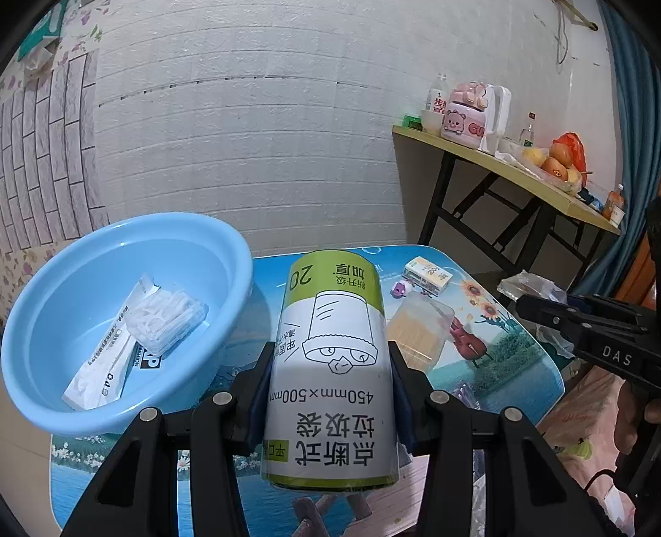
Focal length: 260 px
The distance from the camera to pixel x=248, y=187 is 0.70 m.
The camera sees pixel x=358, y=103 at a depth of 0.65 m.
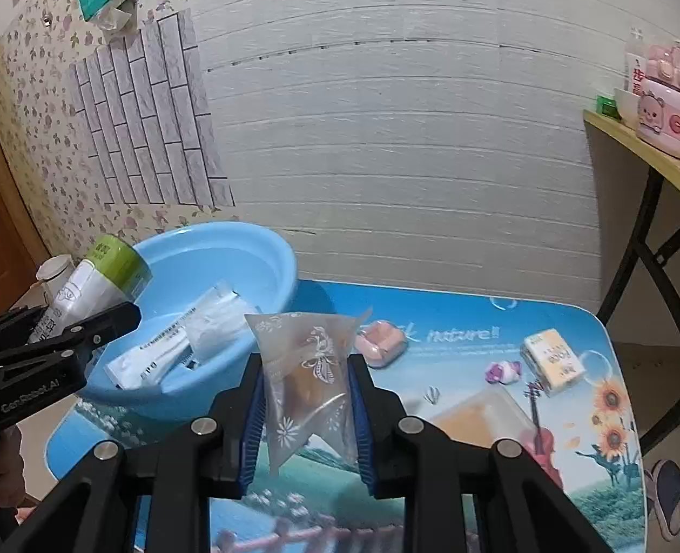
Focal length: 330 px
The distance from the camera to the yellow-and-white carton at x=552, y=360 is 0.26 m.
The camera sees the round light-blue plastic basin at x=217, y=262 at a depth of 0.38 m.
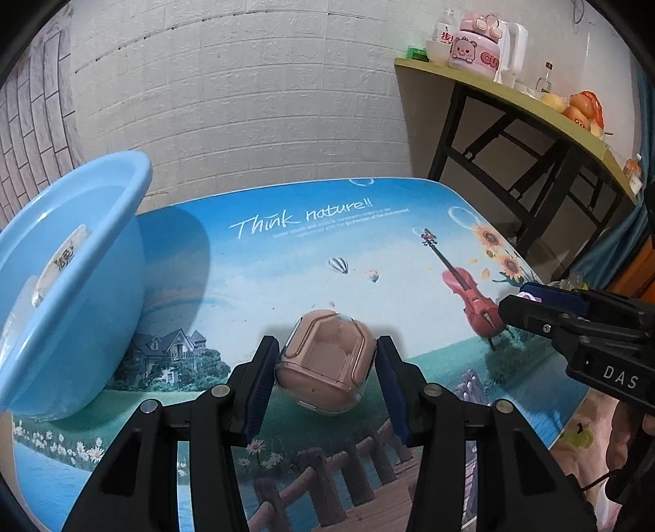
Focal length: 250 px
The distance from the camera to pixel x=314, y=190 is 0.29 m.
The camera sees the pink case at x=325, y=361 at a depth of 0.10 m.
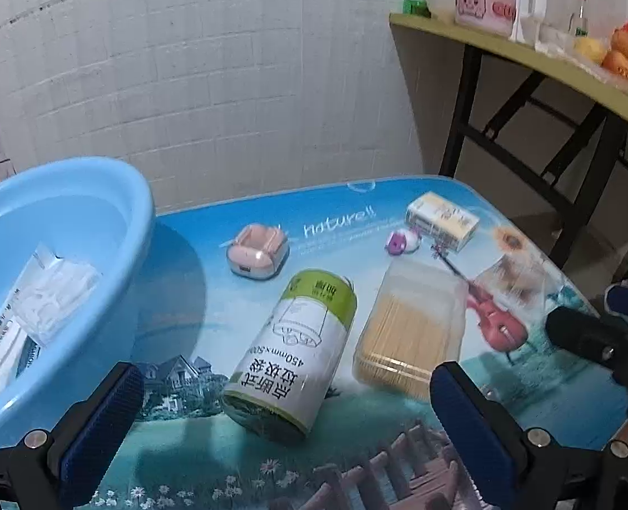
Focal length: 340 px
The distance from the camera to the pink case at x=257, y=252 is 0.25 m.
The camera sees pixel x=24, y=69 at a depth of 0.43 m.
